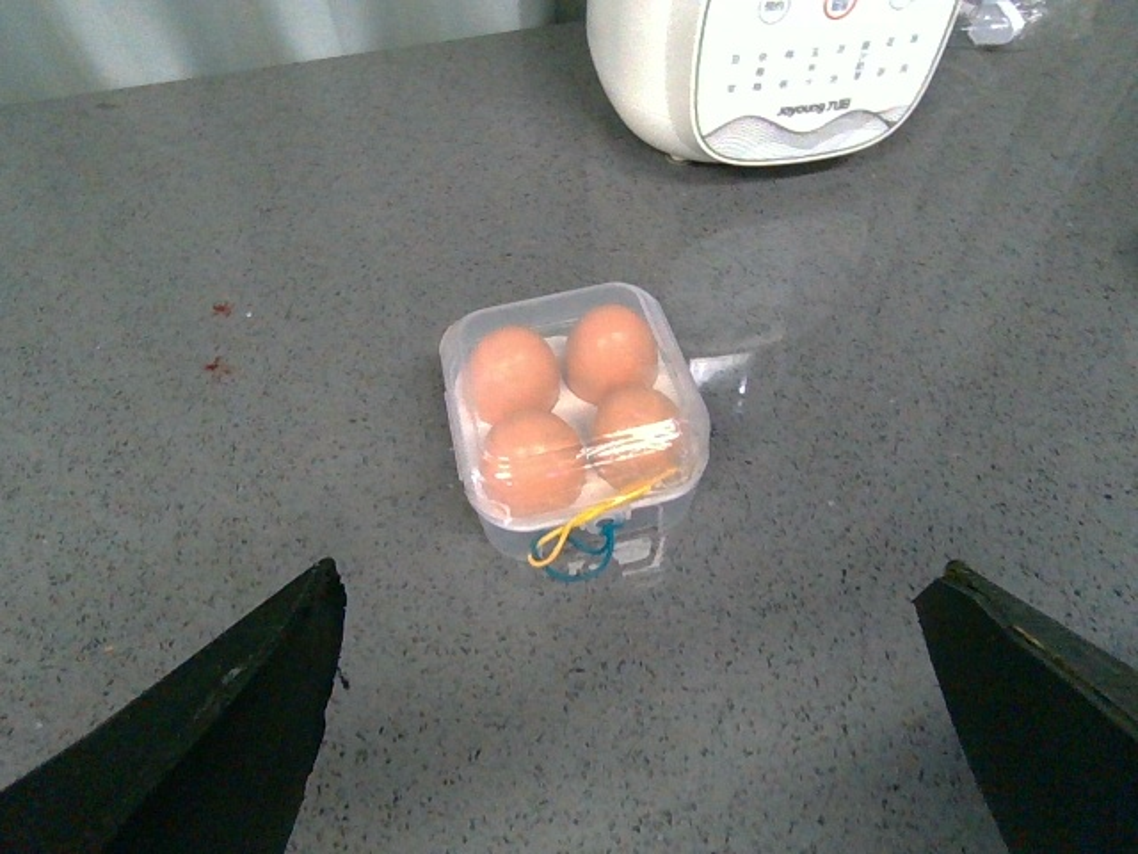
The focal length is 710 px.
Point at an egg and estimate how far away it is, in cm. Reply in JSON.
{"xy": [610, 347], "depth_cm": 29.7}
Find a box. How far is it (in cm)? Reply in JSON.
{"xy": [673, 440], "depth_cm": 26.9}
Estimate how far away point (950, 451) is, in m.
0.335
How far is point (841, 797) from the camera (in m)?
0.247
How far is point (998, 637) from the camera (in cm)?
8.4
